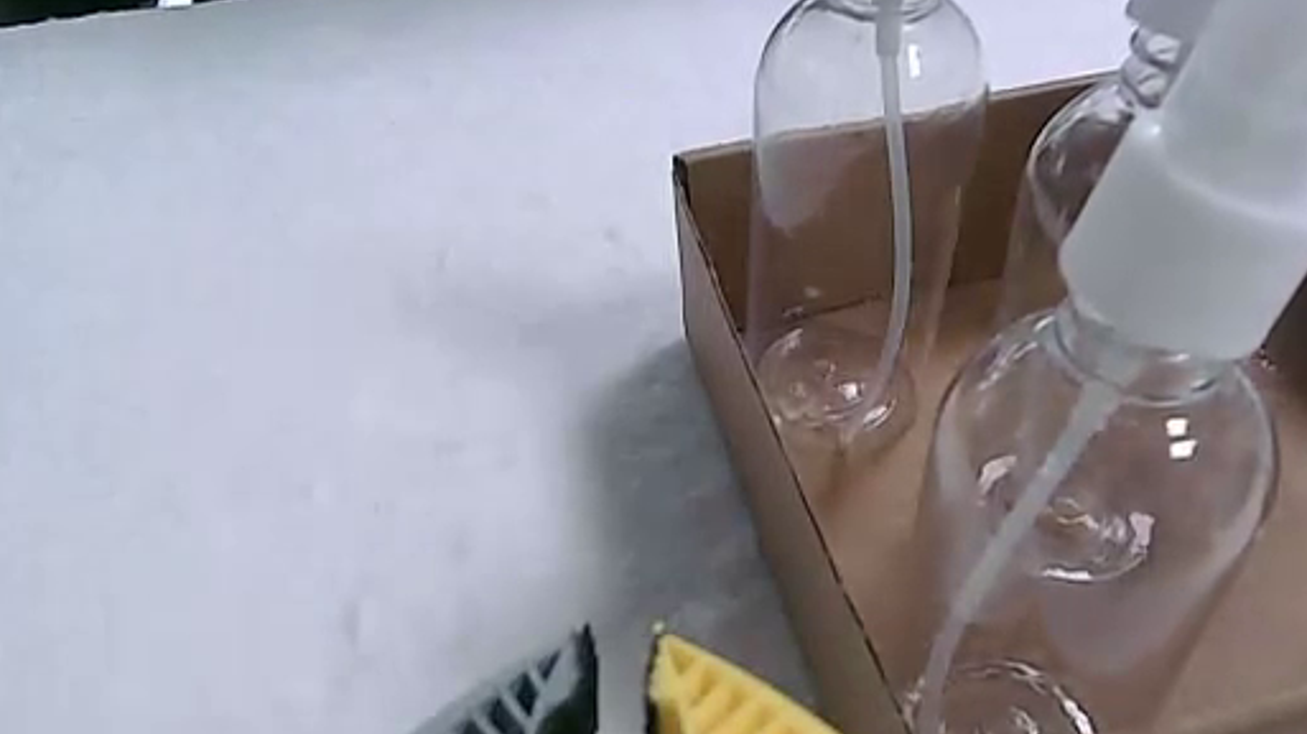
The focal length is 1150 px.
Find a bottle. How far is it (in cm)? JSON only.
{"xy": [870, 87], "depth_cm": 20.7}
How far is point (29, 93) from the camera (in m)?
0.40
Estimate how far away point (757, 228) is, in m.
0.25
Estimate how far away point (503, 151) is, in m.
0.36
